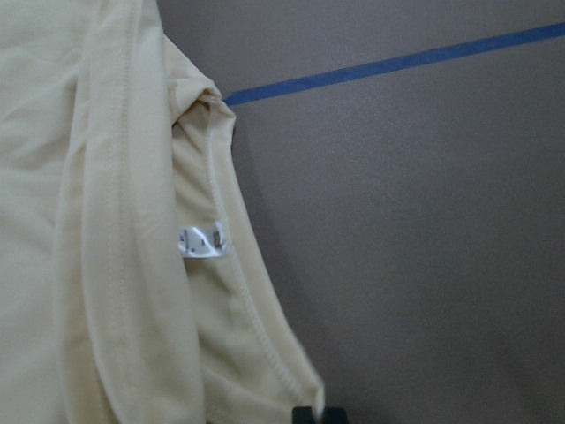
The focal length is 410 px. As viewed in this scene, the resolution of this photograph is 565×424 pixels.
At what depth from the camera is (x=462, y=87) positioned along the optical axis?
0.24 meters

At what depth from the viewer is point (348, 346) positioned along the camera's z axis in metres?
0.18

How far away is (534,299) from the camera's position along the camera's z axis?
0.18 m

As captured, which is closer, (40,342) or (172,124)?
(40,342)

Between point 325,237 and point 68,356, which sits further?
point 325,237

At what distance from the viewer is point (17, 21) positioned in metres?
0.27

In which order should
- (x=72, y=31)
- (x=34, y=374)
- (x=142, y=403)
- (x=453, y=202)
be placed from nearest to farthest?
(x=142, y=403), (x=34, y=374), (x=453, y=202), (x=72, y=31)

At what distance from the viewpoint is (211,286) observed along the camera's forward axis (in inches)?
7.58

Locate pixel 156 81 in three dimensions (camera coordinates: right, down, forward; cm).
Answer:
(-6.9, -7.0, 22.1)

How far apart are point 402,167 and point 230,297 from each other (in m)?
0.11

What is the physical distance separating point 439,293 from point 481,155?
0.265 feet

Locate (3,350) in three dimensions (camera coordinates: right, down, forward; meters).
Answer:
(-0.123, 0.061, 0.179)

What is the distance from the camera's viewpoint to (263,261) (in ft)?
0.66

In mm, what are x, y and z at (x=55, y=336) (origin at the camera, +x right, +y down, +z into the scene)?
(-94, 52, 168)

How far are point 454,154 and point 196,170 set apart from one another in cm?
13.8

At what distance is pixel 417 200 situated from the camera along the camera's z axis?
0.21 metres

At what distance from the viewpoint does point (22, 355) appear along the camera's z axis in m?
0.18

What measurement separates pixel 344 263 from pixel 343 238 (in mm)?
13

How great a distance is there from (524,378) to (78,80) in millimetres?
273

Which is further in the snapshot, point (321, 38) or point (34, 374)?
point (321, 38)

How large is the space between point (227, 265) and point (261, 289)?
0.02 meters

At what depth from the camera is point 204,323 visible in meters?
0.18

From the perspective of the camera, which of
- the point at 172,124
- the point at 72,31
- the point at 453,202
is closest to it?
the point at 453,202
